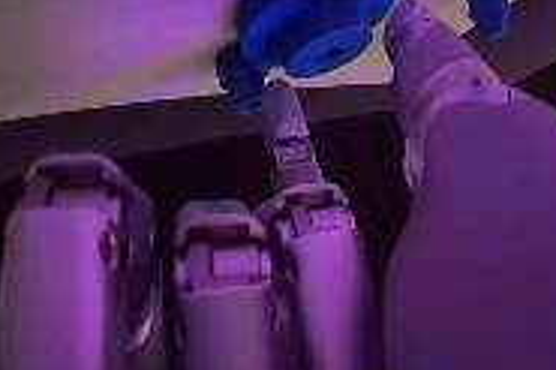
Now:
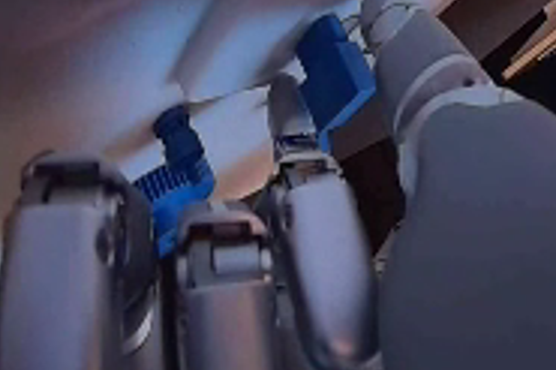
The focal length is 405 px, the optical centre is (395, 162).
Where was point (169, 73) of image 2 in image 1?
out of view
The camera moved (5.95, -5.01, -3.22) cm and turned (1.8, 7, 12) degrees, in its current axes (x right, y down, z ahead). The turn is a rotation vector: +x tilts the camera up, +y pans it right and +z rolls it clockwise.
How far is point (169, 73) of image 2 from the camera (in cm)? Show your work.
In image 1: out of view, so can't triangulate
Depth: about 10.9 cm
